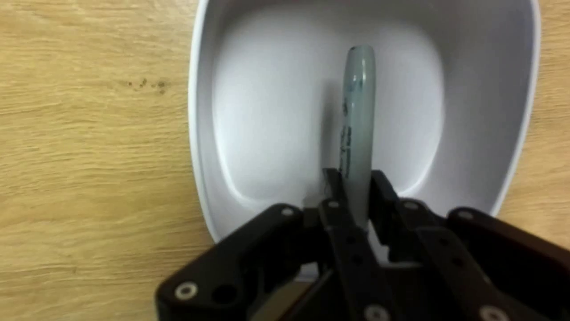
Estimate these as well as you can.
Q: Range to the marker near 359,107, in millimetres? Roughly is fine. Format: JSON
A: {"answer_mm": 155}
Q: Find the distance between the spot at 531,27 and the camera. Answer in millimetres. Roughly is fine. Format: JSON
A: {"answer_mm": 164}
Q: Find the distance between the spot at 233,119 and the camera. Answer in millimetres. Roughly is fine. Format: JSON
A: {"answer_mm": 216}
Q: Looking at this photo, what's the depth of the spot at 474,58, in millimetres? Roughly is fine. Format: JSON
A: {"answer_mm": 203}
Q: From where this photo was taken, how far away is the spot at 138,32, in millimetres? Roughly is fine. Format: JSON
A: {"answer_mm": 196}
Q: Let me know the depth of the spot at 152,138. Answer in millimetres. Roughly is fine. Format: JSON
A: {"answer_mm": 213}
